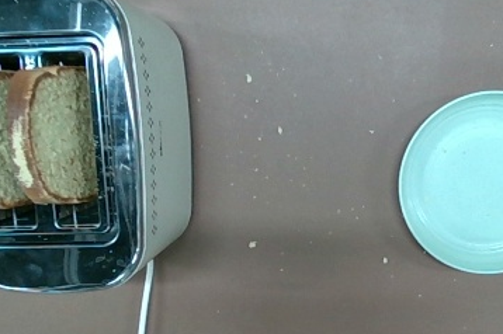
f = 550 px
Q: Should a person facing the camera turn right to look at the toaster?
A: yes
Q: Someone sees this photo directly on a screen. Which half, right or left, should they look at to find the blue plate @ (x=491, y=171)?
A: right
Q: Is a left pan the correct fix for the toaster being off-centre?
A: yes
